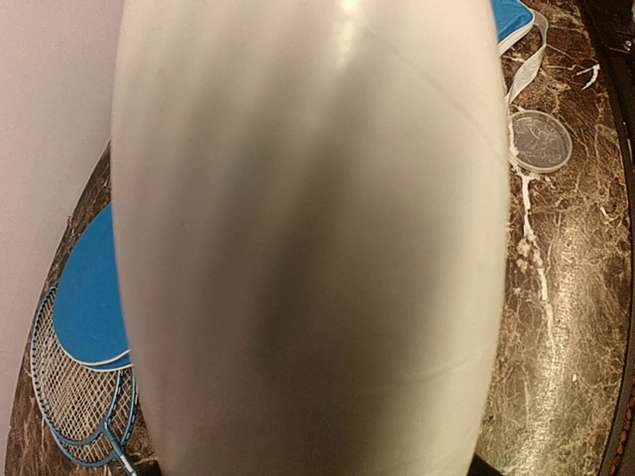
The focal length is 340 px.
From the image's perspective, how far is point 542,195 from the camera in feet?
0.745

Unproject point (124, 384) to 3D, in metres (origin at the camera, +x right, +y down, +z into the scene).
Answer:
(-0.191, 0.150, 0.295)

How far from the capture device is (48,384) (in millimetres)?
344

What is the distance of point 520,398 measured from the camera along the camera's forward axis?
182 mm

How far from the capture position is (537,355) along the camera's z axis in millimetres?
189

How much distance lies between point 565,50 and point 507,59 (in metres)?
0.080

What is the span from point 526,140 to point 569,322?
0.520ft

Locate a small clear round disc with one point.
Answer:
(539, 142)

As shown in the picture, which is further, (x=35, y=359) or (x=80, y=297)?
(x=35, y=359)

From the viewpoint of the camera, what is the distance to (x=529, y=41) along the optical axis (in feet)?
0.934

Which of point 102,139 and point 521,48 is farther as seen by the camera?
point 102,139

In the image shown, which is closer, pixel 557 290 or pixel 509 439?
pixel 509 439

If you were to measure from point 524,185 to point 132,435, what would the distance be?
0.431m

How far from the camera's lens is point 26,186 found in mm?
410

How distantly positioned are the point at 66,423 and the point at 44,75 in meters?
0.520

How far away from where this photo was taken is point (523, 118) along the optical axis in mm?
257

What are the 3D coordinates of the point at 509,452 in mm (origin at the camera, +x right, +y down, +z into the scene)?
(135, 143, 170)

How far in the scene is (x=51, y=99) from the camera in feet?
1.369
